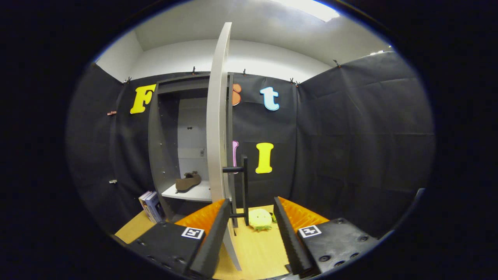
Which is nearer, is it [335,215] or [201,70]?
[335,215]

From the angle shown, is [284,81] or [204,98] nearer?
[204,98]

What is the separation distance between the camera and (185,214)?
20.52 inches

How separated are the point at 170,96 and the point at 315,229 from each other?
2.659ft

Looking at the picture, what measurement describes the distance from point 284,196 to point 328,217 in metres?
0.498

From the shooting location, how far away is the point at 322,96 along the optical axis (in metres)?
0.900

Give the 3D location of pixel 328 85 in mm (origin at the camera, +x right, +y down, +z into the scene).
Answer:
(645, -574, 821)

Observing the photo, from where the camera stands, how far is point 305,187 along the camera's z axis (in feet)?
3.343

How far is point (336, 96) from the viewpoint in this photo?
0.772 meters

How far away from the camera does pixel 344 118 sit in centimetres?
72.5

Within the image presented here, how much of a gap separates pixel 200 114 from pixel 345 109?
997 mm

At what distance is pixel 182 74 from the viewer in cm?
82.5

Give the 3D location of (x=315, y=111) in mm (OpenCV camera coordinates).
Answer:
(551, -340, 992)

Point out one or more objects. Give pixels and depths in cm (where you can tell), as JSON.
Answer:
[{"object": "yellow toy", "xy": [259, 219], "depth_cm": 55.3}, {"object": "brown shoe", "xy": [187, 182], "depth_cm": 58.5}, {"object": "wooden floor", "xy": [256, 248]}]

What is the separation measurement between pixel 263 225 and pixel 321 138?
2.728ft

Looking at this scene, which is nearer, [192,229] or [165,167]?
[192,229]

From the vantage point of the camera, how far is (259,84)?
1.070 metres

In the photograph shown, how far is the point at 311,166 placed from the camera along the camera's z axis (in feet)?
3.261
